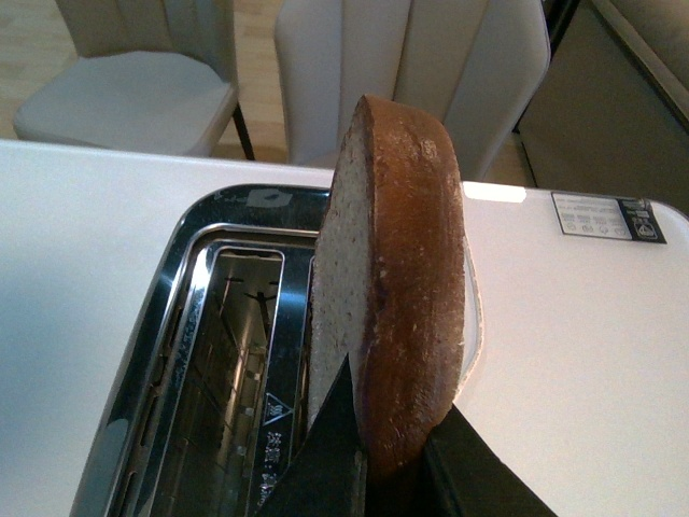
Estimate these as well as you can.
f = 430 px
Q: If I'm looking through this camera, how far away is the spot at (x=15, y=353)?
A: ~15.3 inches
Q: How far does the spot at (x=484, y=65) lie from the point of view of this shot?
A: ~32.2 inches
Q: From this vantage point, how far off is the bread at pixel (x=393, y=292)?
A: ~2.7 inches
